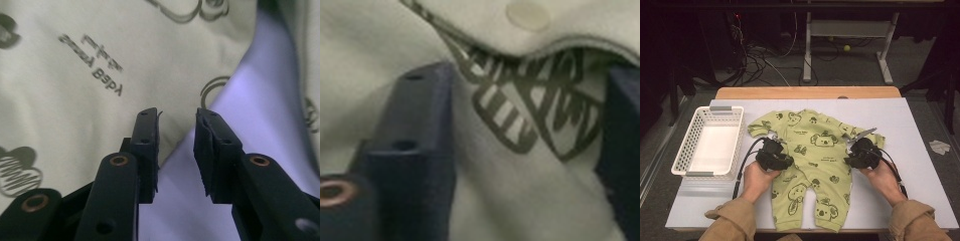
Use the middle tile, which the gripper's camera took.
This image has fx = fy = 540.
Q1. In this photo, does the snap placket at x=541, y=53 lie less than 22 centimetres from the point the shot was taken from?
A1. yep

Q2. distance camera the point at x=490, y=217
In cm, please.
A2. roughly 10.1 centimetres

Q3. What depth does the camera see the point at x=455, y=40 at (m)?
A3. roughly 0.111 metres

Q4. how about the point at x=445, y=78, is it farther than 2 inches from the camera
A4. yep

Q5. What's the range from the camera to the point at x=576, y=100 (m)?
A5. roughly 0.108 metres

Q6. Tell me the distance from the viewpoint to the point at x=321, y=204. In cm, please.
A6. roughly 7.0 centimetres

